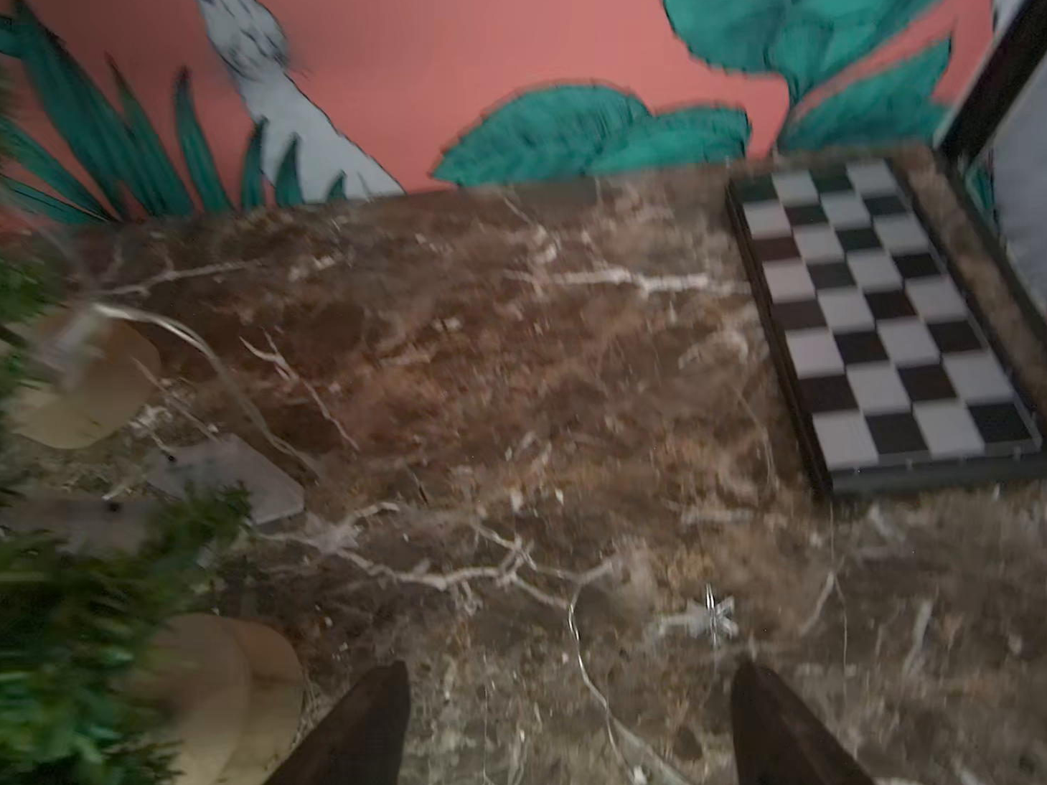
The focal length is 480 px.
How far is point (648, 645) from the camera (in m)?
0.290
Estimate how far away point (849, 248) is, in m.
0.380
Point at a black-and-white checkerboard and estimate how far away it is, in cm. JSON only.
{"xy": [913, 414], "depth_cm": 31.0}
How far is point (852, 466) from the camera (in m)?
0.300
